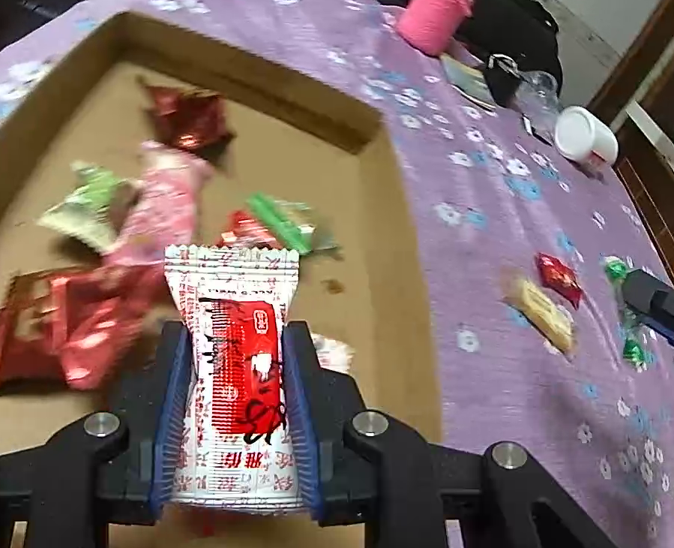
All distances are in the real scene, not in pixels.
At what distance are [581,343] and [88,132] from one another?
1.368 feet

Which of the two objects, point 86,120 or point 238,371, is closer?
point 238,371

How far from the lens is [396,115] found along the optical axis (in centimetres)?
42.8

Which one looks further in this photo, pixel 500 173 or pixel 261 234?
pixel 500 173

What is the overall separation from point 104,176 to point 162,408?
0.443 ft

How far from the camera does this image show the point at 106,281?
13.7 cm

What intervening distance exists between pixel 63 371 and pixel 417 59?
0.611 m

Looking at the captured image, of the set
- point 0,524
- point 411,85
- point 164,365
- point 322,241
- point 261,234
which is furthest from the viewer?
point 411,85

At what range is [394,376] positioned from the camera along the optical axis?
0.222 m

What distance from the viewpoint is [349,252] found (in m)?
0.275

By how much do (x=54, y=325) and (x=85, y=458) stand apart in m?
0.080

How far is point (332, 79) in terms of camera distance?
0.401 meters

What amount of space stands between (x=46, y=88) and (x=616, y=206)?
825 millimetres

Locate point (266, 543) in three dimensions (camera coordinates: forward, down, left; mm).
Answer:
(153, 103, 21)

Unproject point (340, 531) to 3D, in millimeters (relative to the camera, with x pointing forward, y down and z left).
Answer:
(172, 107, -7)

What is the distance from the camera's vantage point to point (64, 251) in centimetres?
17.4

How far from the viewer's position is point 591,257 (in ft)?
1.640

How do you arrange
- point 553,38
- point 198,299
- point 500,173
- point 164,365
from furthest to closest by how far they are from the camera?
point 553,38
point 500,173
point 198,299
point 164,365

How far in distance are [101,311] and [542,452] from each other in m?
0.274

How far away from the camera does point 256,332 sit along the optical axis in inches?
4.67

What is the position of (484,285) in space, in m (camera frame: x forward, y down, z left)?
(0.338, 0.011, -0.113)

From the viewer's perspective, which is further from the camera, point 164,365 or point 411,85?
point 411,85

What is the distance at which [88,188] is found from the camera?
0.556ft
